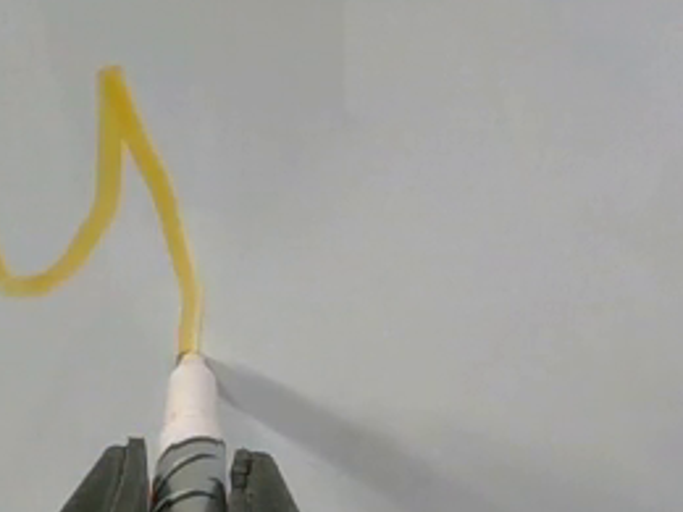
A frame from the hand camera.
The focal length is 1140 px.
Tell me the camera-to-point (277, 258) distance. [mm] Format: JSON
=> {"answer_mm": 180}
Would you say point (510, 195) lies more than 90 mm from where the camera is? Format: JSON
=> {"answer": true}
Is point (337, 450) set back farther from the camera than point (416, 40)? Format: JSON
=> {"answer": true}
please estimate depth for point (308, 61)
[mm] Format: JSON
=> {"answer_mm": 165}
